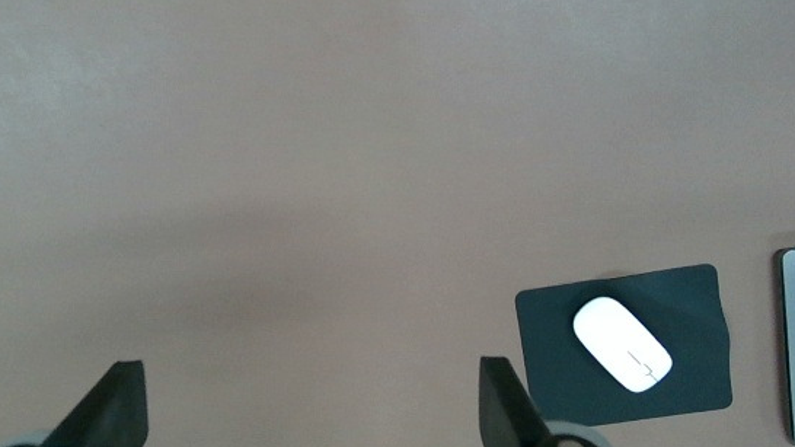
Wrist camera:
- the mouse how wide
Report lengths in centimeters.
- 5.7 cm.
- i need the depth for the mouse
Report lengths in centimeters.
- 56.8 cm.
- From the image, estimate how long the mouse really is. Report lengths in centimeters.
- 11.1 cm.
